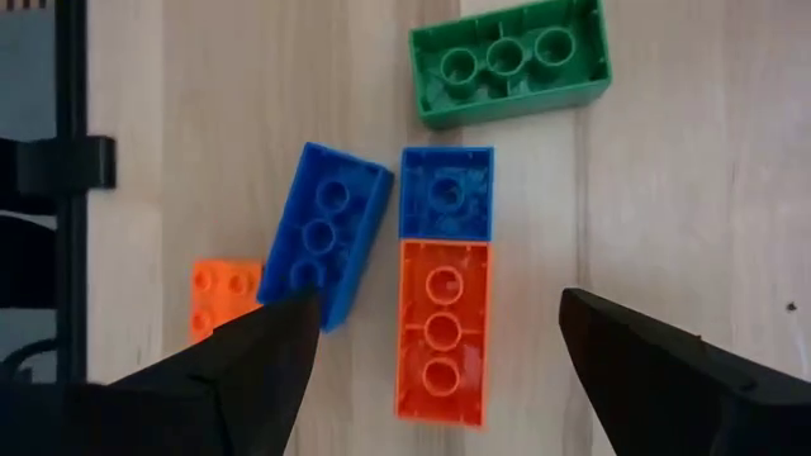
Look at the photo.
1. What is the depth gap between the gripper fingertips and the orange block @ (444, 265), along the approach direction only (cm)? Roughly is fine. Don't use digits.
four centimetres
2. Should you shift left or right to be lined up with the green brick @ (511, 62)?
right
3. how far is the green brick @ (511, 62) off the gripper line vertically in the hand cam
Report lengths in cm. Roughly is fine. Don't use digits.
six centimetres up
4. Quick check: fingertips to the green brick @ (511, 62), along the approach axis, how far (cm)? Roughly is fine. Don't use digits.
six centimetres
